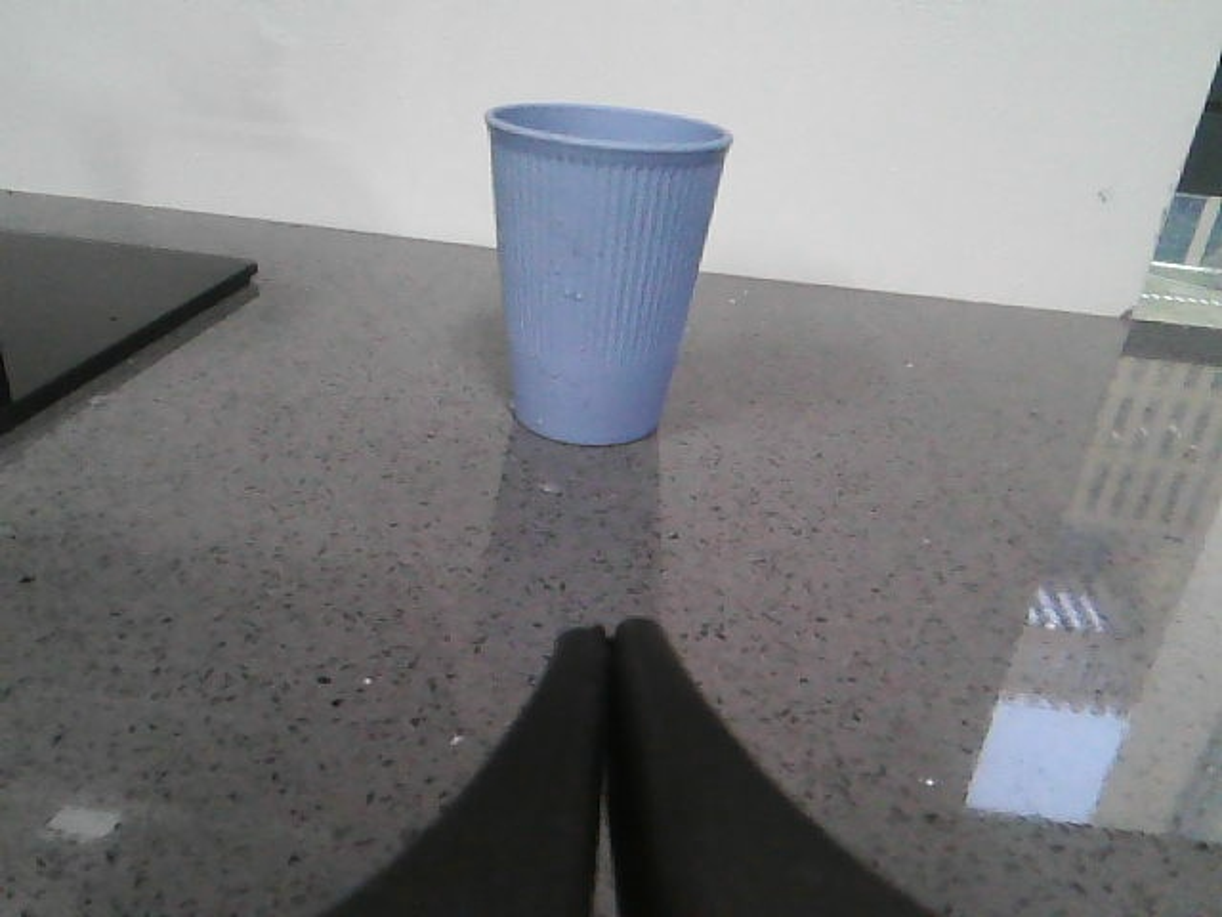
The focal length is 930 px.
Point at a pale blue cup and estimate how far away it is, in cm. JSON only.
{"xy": [606, 268], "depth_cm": 29.4}
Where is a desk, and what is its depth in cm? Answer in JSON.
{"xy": [289, 572], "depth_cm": 25.2}
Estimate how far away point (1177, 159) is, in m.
0.51
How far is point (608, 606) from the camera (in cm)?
25.1
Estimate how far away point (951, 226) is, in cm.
54.3
